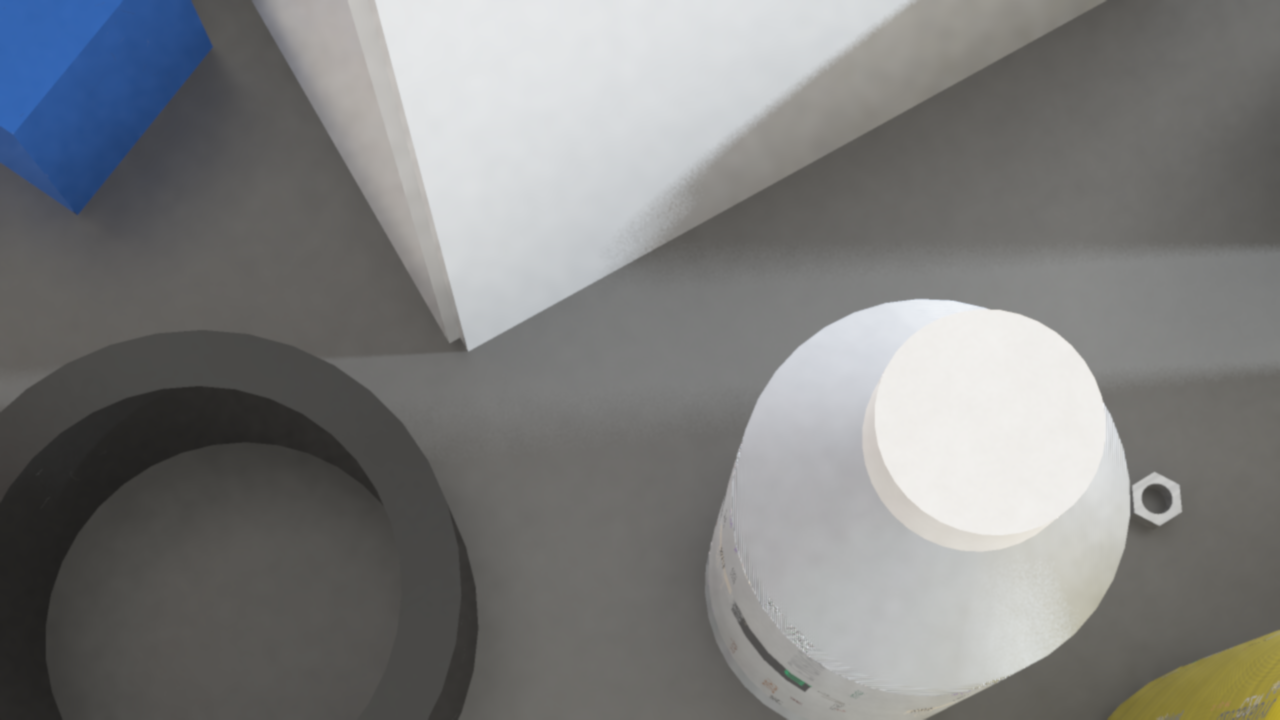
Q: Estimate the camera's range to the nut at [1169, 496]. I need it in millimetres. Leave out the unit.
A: 402
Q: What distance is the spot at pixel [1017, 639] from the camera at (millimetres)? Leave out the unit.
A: 286
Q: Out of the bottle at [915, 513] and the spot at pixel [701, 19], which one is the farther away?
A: spot at pixel [701, 19]
